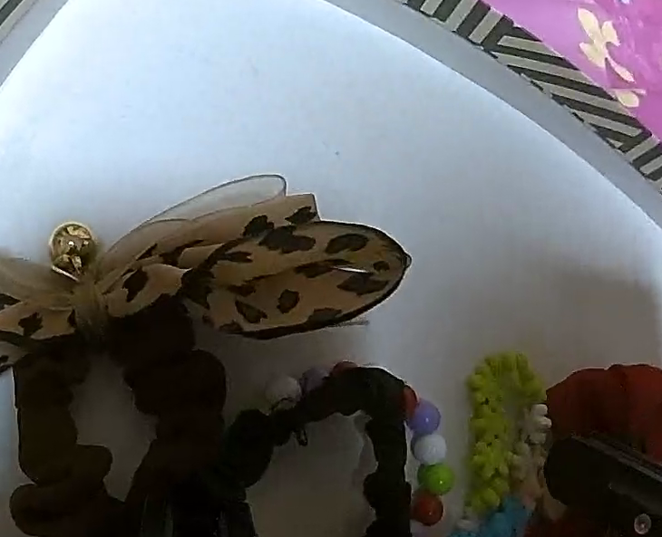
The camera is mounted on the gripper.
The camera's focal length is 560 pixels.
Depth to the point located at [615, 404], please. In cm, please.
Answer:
16.2cm
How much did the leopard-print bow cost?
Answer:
The photo can't show what the bow cost.
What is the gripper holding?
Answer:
Nothing that can be clearly seen
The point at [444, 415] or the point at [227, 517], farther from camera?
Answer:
The point at [444, 415]
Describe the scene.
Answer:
Several hair ties and beaded bands lie on a white surface, including a dark scrunchie with a leopard-print bow. To the right are colorful beads and a dark red fabric item, partly covered by a black object. A black-and-light striped border and a pink area with pale floral shapes show at the top right.
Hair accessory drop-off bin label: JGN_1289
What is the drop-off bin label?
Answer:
JGN_1289
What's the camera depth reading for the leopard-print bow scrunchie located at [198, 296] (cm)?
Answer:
11.4cm
